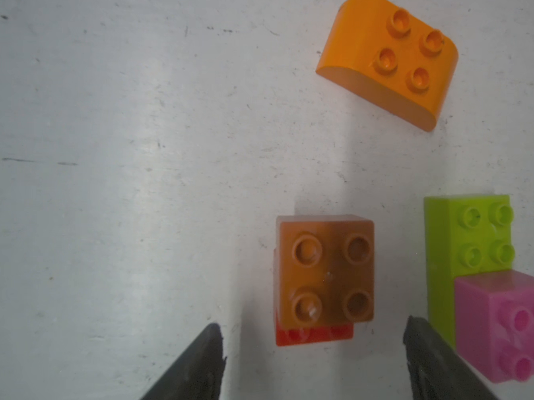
### Which way and how far, horizontally and vertically, to line the fingers up with the lime brick at pixel (467, 233) in centimetres? Round it. Spell it out.
Right: seven centimetres, up: one centimetre.

### Quick sanity check: is the curved orange brick at pixel (388, 59) closer than 20 centimetres to the end effector tips? (Y/N)
Y.

### What's the distance between the gripper's fingertips and the pink brick at pixel (516, 324) in centimetres? Round it. Spell it out.
Eight centimetres.

### Forward gap along the tool axis between gripper tips and the lime brick at pixel (467, 233) in centimetres? Round it. Spell it out.
Four centimetres.

### Are my finger tips less than 1 centimetre off from the brown brick at pixel (325, 267)? (Y/N)
N.

